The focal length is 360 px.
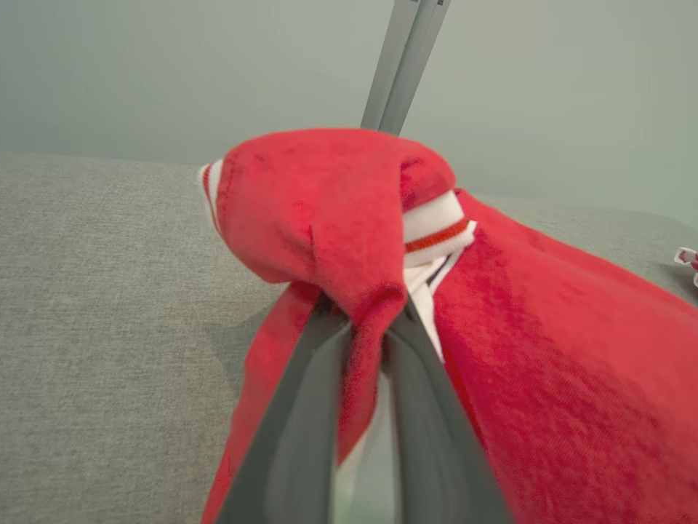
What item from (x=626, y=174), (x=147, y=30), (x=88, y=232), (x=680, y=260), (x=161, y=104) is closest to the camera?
(x=88, y=232)

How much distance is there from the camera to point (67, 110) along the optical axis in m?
0.467

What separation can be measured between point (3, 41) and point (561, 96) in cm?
79.2

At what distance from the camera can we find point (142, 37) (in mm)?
419

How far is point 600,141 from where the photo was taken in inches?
26.06

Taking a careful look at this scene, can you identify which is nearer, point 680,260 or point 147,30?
point 680,260

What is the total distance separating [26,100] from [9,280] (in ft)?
1.446

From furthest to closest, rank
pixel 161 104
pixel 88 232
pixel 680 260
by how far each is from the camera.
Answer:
1. pixel 161 104
2. pixel 680 260
3. pixel 88 232

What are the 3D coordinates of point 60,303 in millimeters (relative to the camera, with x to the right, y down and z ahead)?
(-139, 20, 169)

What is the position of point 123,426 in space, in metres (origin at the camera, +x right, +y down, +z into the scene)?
(-0.090, 0.066, 0.142)

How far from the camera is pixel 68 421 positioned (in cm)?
13.8

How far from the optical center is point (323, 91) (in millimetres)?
509

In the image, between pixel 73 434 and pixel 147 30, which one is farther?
pixel 147 30

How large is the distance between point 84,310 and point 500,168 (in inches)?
27.09

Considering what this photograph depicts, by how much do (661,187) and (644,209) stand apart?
0.067 m

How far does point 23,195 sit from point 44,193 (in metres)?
0.011

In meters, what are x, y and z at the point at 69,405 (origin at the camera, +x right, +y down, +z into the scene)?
(-0.113, 0.058, 0.142)

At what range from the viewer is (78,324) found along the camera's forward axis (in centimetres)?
16.4

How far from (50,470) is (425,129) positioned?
602 millimetres

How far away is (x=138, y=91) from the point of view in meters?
0.465

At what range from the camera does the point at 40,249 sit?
0.187m

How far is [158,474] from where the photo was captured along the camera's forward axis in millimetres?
134

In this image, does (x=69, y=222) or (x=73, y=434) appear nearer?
(x=73, y=434)
